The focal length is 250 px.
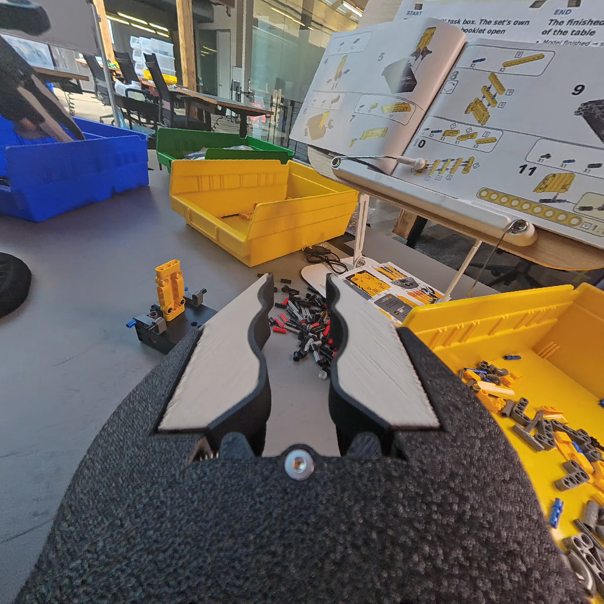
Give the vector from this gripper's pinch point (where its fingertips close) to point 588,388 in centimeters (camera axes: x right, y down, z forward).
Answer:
(34.1, 11.8, 15.0)

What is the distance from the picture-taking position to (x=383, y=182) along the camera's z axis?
0.258 m

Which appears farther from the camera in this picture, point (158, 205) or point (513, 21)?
point (158, 205)

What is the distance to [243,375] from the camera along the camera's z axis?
0.248ft

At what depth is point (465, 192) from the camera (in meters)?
0.229

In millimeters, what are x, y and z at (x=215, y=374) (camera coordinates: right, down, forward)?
(-26, 22, 76)

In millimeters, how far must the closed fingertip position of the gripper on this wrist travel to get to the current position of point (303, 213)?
281

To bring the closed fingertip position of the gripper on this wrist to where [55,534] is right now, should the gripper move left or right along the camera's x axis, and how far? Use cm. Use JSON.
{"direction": "left", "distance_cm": 4.4}

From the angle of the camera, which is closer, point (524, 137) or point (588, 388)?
point (524, 137)

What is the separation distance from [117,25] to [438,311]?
7.882 metres

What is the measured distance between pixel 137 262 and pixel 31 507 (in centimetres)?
27.6

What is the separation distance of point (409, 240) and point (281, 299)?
77.43 inches

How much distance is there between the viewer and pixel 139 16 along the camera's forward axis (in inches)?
192.87

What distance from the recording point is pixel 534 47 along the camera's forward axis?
207 mm

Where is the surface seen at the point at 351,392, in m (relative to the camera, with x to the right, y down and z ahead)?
(0.014, 0.025, 0.071)

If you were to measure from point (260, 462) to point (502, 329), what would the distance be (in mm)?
322

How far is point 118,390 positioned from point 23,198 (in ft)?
1.149

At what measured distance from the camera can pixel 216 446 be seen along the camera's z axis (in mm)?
65

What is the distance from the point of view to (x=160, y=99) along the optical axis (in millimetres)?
2954

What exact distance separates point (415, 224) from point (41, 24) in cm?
208.0

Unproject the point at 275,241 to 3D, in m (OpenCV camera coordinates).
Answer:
(-0.042, -0.094, 0.394)

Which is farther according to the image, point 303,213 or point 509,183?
point 303,213

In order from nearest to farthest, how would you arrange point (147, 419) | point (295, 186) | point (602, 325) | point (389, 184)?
1. point (147, 419)
2. point (389, 184)
3. point (602, 325)
4. point (295, 186)

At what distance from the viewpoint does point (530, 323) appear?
0.296 meters

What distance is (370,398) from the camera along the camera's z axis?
0.069m

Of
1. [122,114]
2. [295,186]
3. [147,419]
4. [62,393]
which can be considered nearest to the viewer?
[147,419]

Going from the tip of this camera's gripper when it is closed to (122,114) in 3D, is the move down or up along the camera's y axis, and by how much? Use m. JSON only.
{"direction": "up", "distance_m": 1.472}
